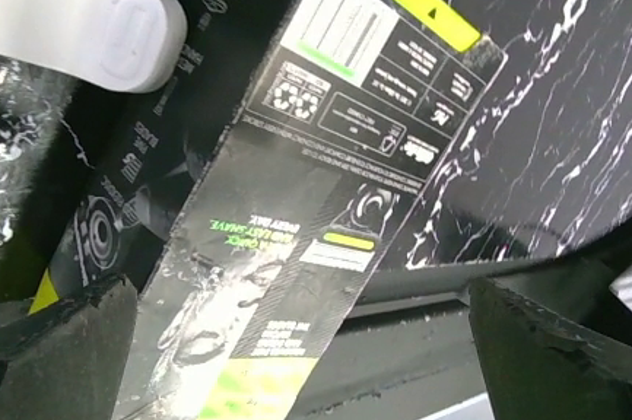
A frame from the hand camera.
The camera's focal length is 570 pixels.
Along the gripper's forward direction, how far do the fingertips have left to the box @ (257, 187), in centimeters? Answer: 2.6
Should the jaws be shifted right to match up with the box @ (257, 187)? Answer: No
